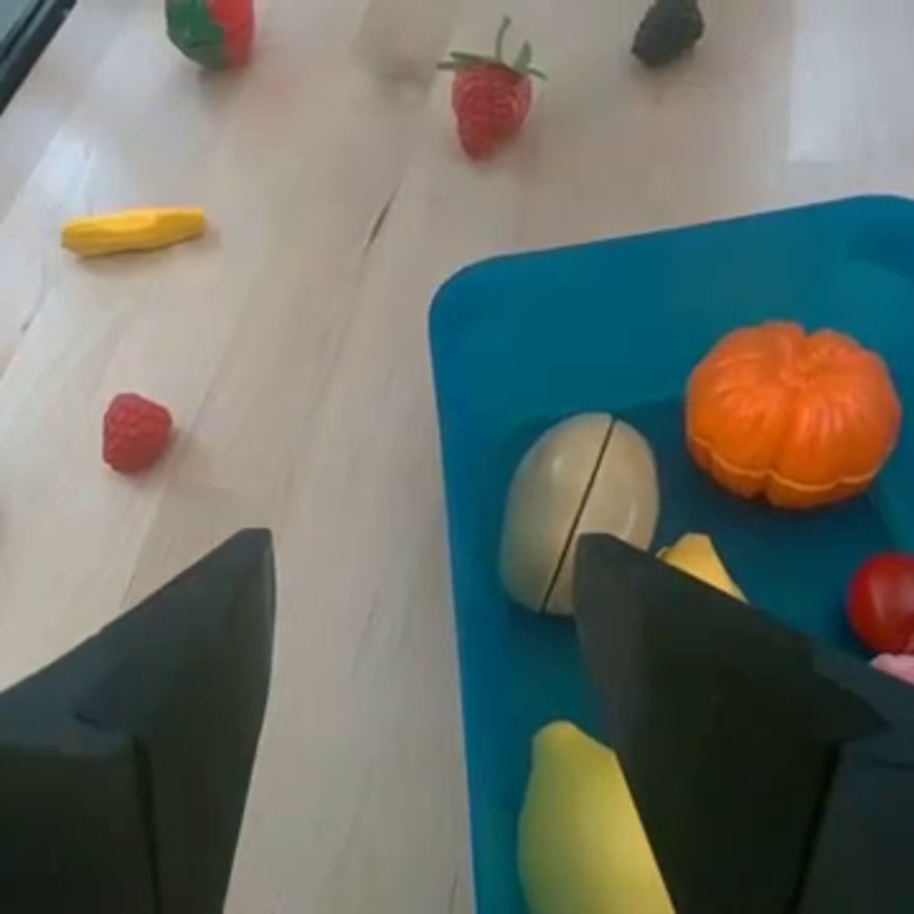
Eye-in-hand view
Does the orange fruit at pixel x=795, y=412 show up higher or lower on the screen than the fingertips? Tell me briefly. The orange fruit at pixel x=795, y=412 is higher in the shot.
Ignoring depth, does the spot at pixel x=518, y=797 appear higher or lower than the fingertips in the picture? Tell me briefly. In the picture, the spot at pixel x=518, y=797 appears lower than the fingertips.
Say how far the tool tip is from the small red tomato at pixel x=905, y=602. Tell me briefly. 159 mm, roughly.
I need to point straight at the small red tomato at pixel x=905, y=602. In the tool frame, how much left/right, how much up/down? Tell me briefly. It's 128 mm to the right and 50 mm down.
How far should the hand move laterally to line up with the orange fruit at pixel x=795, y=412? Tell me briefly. Maybe 104 mm to the right.
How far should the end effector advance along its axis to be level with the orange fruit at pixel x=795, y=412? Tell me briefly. The orange fruit at pixel x=795, y=412 is 104 mm ahead.
